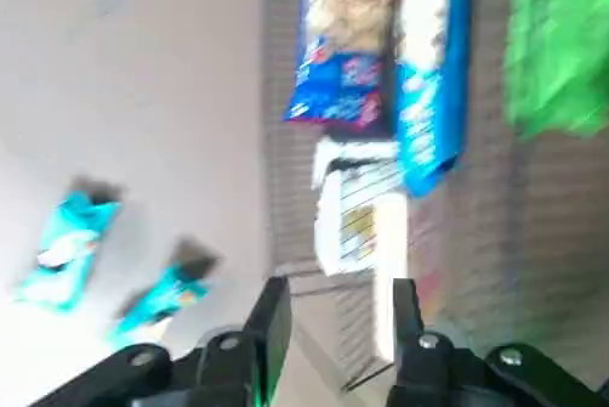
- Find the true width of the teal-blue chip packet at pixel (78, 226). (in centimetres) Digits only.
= 6.6
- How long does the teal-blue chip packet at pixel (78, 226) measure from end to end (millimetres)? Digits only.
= 134
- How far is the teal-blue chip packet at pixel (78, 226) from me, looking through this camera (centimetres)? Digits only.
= 49.0
